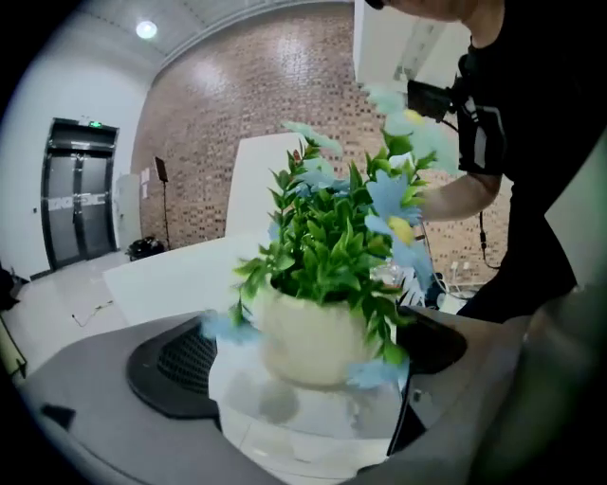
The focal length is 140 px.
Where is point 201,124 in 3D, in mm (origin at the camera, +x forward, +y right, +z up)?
(1519, -1603, 1767)

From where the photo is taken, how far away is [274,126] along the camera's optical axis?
1.406 m

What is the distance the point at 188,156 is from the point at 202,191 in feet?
2.304

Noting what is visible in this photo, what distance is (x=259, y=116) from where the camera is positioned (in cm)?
139.9

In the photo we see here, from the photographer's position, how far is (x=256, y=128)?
143.9 cm

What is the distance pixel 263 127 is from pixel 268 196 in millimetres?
916

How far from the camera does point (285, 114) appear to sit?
1356 mm

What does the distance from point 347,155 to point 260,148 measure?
0.964 meters

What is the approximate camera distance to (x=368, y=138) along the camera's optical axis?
1285 millimetres

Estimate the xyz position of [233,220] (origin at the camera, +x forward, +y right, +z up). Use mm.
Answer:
(1505, -829, 234)

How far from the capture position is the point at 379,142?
1273mm

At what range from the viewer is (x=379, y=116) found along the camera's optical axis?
1.201 metres

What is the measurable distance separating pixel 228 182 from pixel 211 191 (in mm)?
304

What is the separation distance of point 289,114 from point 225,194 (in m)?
1.272

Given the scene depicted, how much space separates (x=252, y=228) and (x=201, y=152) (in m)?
1.509

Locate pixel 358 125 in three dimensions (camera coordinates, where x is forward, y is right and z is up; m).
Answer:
(1.266, 0.556, 1.257)

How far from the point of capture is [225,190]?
65.57 inches

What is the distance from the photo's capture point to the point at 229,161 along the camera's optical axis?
1.575m
